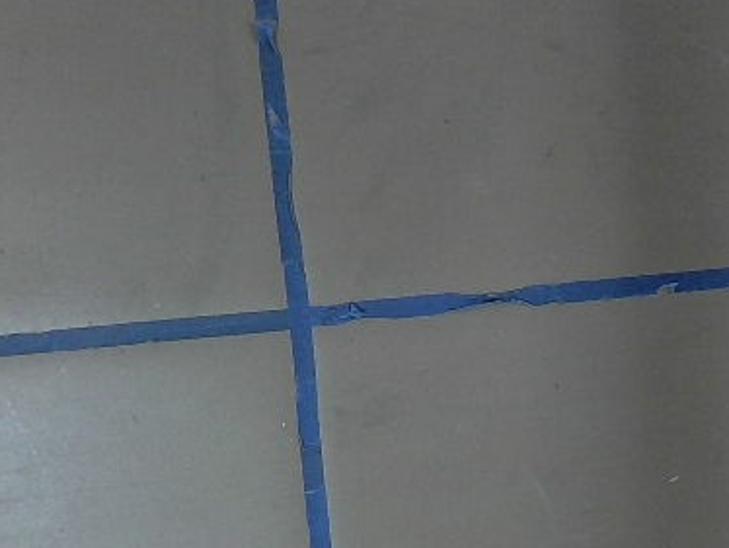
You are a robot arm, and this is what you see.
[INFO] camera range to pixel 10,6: 16.1 inches
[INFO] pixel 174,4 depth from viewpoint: 16.3 inches
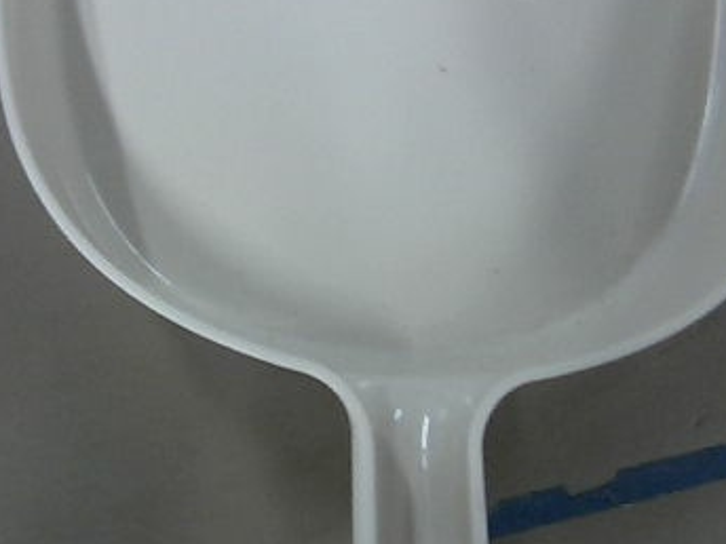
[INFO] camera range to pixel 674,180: 12.4 inches
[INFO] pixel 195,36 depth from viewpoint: 12.1 inches
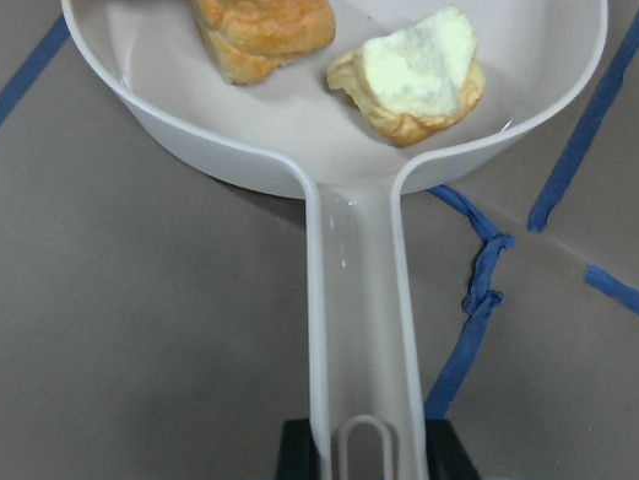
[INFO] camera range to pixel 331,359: 6.0 inches
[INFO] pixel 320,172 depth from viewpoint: 9.9 inches
